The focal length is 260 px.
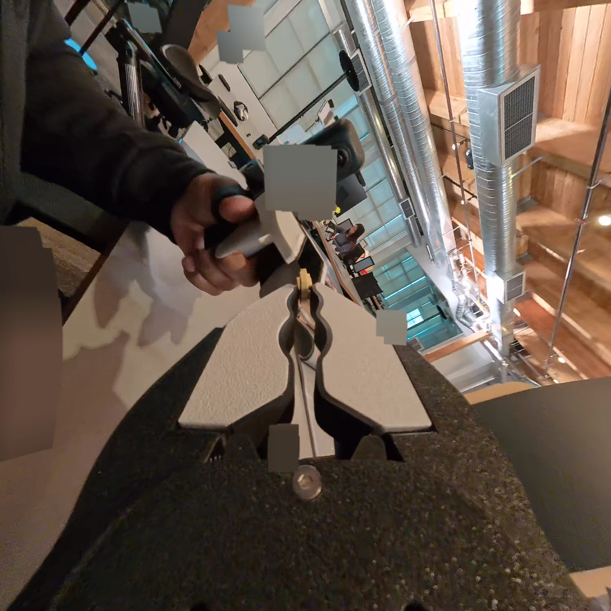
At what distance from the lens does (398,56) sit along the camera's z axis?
3.760m

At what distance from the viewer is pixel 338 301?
0.111 meters

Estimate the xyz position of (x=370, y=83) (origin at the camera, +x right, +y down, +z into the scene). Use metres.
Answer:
(1.151, -3.939, 4.556)

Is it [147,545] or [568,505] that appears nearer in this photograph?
[147,545]

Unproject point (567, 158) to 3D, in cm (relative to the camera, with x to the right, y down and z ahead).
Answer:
(255.8, -143.3, 250.2)

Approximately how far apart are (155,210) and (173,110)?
203.6cm

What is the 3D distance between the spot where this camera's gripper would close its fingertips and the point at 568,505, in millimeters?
682

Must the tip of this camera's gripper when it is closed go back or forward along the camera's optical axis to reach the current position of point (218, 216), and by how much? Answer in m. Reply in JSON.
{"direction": "forward", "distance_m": 0.062}

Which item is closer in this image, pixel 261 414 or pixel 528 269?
pixel 261 414

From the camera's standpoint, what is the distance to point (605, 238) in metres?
3.003

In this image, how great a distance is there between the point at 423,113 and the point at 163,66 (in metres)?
5.140

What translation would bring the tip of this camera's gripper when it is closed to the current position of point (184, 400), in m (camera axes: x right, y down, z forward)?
(-0.032, 0.035, -0.075)

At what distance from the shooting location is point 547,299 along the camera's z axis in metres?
4.109

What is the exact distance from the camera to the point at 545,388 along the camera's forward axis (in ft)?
1.994

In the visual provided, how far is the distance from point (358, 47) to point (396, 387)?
20.909 ft

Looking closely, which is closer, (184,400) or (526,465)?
(184,400)

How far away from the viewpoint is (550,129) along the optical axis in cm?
273.4

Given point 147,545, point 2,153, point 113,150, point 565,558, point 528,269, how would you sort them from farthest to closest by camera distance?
1. point 528,269
2. point 565,558
3. point 113,150
4. point 2,153
5. point 147,545

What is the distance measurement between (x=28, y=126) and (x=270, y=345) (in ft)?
0.994

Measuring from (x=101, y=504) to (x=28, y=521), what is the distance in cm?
12.5

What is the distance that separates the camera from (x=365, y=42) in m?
4.065

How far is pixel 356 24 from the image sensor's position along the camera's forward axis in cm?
401.1

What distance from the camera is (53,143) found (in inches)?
8.82

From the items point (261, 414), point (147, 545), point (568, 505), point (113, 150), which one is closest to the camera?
point (147, 545)

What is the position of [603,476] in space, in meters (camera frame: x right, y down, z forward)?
(0.555, 0.318, 0.477)

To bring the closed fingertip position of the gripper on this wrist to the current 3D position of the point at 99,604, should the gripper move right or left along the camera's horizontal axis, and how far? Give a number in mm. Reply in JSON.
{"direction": "left", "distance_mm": 29}

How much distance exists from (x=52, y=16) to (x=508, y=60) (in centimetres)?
315.9
